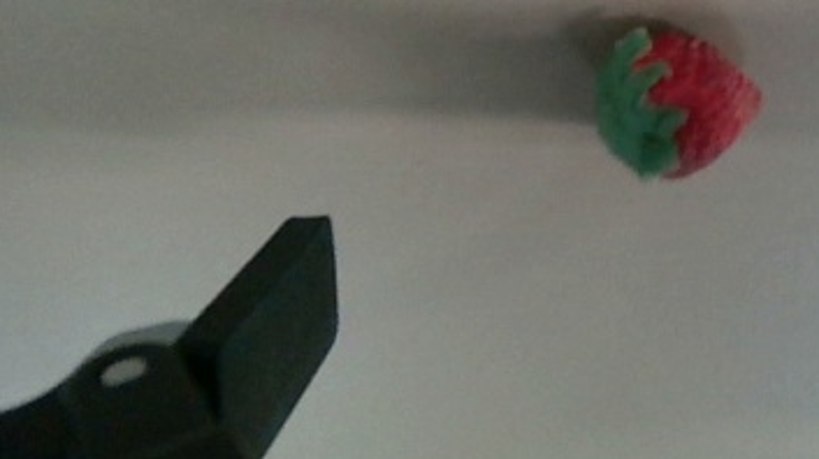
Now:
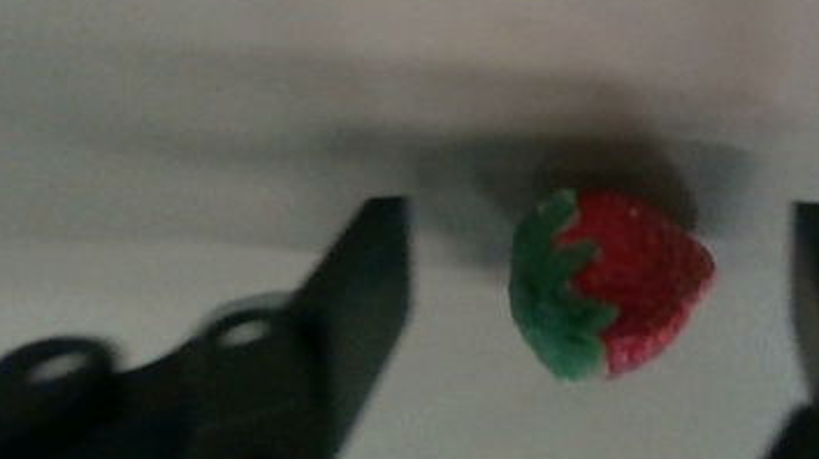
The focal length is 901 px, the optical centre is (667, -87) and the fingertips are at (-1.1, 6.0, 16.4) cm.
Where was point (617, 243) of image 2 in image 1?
[683, 67]
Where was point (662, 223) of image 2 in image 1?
[719, 56]
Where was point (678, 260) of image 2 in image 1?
[733, 85]
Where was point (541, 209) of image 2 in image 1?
[619, 45]
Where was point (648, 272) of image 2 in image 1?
[709, 90]
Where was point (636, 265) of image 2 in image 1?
[700, 84]
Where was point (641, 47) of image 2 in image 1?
out of view
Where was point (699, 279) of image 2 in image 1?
[751, 100]
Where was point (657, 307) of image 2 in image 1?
[718, 114]
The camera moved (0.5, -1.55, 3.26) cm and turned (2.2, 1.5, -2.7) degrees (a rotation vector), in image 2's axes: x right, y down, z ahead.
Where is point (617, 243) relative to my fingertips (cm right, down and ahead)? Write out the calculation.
Match in image 1: (683, 67)
Lens distortion: small
Without the rotation = (683, 67) rotated by (-2.2, -1.5, 2.7) degrees = (651, 103)
Parallax in y = 103 − 243 = -140 px
Pixels from centre = 103 − (-87) = 190 px
Depth = (focal length × move down − pixels from centre × move ahead) / parallax = (901 × (-1.55) − 190 × 3.26) / (-140) = (-1396.55 − 619.4) / (-140) = -2015.95 / (-140) = 14.4 cm
Right of the camera = (x − centre x) × depth / focal length = (617 − 667) × 14.4 / 901 = -0.8 cm
Down from the camera = (y − centre y) × depth / focal length = (243 − (-87)) × 14.4 / 901 = 5.3 cm
Offset = (right, down, depth) − fingertips = (-0.8, 5.3, 14.4) − (-1.1, 6.0, 16.4) = (0.3, -0.7, -2.0) cm
Would the fingertips close on that exact spot? yes
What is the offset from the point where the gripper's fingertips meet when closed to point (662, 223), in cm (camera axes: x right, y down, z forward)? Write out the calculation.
Match in image 1: (719, 56)
Lens distortion: small
Without the rotation = (719, 56) rotated by (-2.2, -1.5, 2.7) degrees = (688, 93)
Parallax in y = 93 − 223 = -130 px
Pixels from centre = 93 − (-87) = 180 px
Depth = (focal length × move down − pixels from centre × move ahead) / parallax = (901 × (-1.55) − 180 × 3.26) / (-130) = (-1396.55 − 586.8) / (-130) = -1983.35 / (-130) = 15.3 cm
Right of the camera = (x − centre x) × depth / focal length = (662 − 667) × 15.3 / 901 = -0.1 cm
Down from the camera = (y − centre y) × depth / focal length = (223 − (-87)) × 15.3 / 901 = 5.3 cm
Offset = (right, down, depth) − fingertips = (-0.1, 5.3, 15.3) − (-1.1, 6.0, 16.4) = (1.0, -0.7, -1.1) cm
Would the fingertips close on that exact spot? yes
